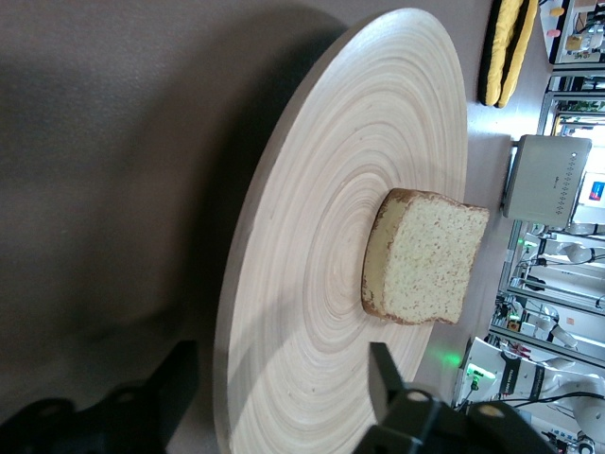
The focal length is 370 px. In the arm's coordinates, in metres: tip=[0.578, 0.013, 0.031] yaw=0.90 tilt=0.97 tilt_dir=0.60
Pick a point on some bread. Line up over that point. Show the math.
Bread: at (425, 235)
Going straight down, the gripper lands at: (266, 361)
Error right in the image ≈ 0.172 m
Error up in the image ≈ 0.012 m
Image right, in the arm's axes = (cos(yaw), sin(yaw)) = (cos(0.90), sin(0.90)) = (0.622, 0.783)
Image up, in the arm's axes = (-sin(yaw), cos(yaw)) = (-0.783, 0.622)
Move = error right · image right + error up · image up = 0.172 · (0.622, 0.783) + 0.012 · (-0.783, 0.622) = (0.098, 0.142) m
Goal = tip + move = (0.578, 0.013) + (0.098, 0.142) = (0.676, 0.155) m
Distance to move = √(0.098² + 0.142²) = 0.173 m
Lined up to begin with (within 0.02 m)? 0.173 ≥ 0.02, so no
